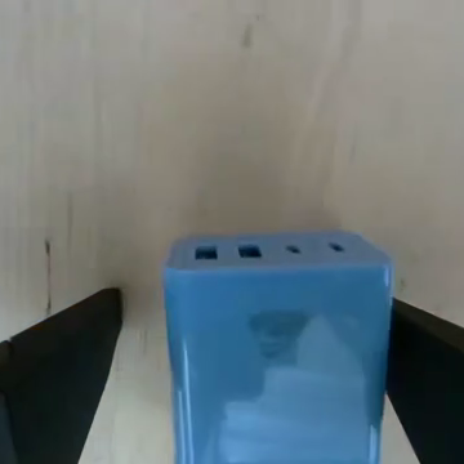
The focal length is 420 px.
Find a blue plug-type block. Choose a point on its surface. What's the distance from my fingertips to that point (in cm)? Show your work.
Where the fingertips would meet: pixel (239, 309), depth ≈ 11.0 cm
Blue plug-type block: pixel (279, 298), depth ≈ 7.3 cm
Ahead = object depth − fingertip depth = 7.3 − 11.0 = -3.7 cm
Right of the fingertips ≈ 0.4 cm
Down from the fingertips ≈ -0.8 cm
Distance = √(ahead² + right² + down²) = √((-3.7)² + 0.4² + (-0.8)²) = 3.8 cm
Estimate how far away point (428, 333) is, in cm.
8.0
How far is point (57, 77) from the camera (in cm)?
8.2
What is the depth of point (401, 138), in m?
0.085
